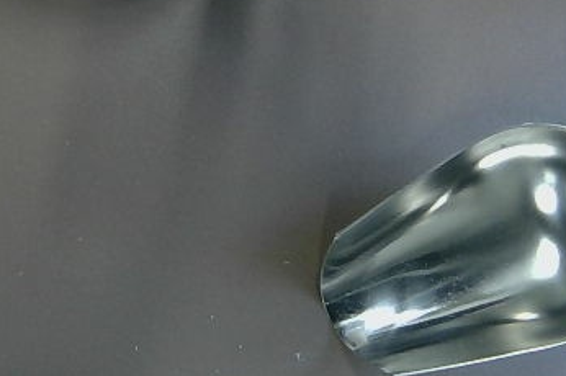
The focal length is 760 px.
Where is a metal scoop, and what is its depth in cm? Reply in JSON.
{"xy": [517, 247], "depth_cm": 34.9}
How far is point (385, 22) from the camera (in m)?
0.398
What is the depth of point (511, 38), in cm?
40.2
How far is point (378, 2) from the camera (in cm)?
40.0
